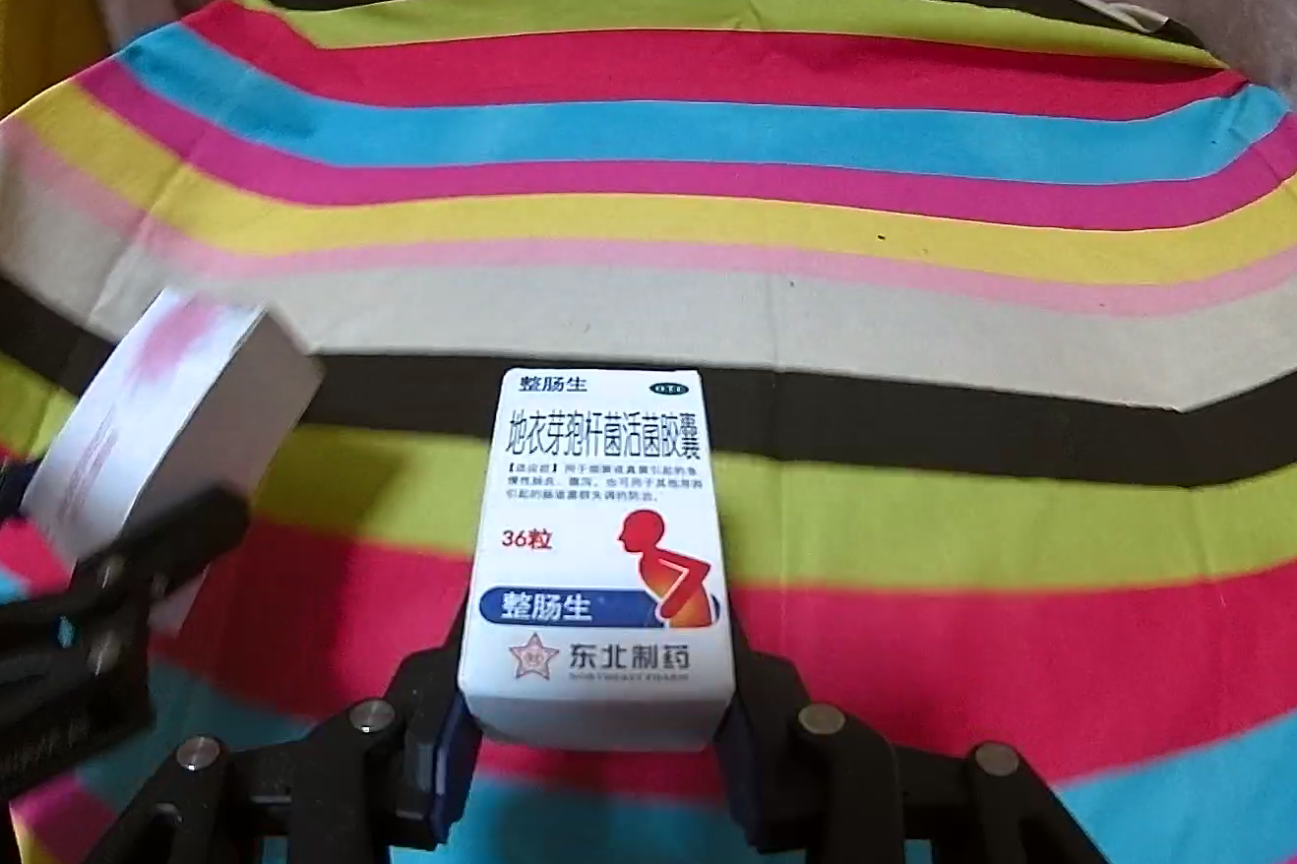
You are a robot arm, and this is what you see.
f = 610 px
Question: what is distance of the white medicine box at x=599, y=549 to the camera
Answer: 10.2 cm.

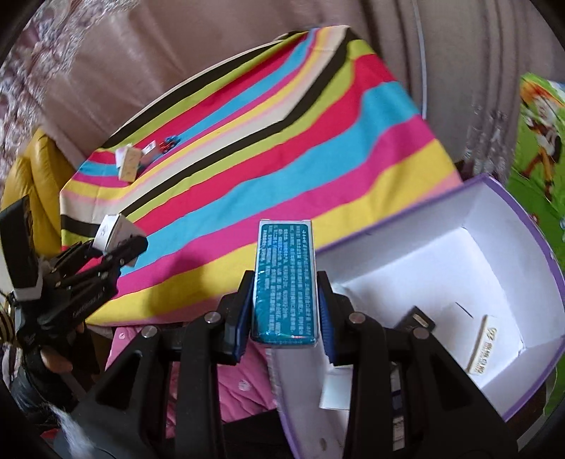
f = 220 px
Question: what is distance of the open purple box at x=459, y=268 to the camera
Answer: 22.3 cm.

